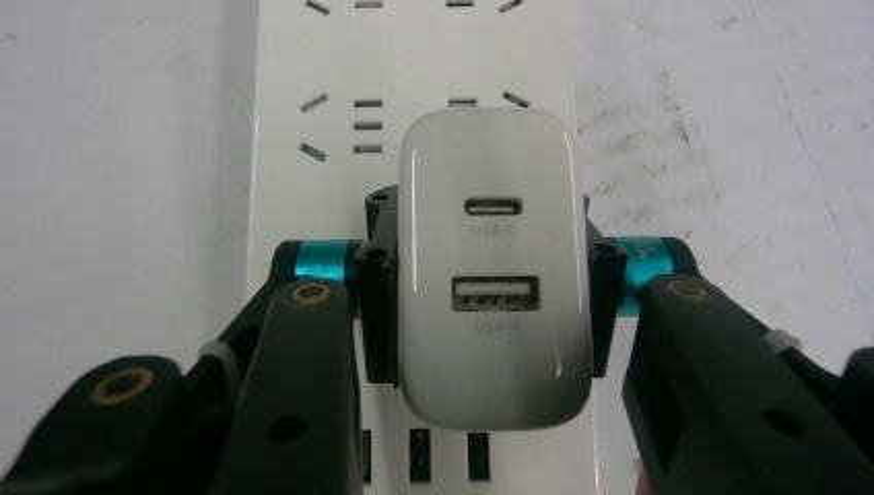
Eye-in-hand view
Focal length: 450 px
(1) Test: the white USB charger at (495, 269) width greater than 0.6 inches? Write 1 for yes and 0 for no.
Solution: 1
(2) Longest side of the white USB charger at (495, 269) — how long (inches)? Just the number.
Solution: 2.4
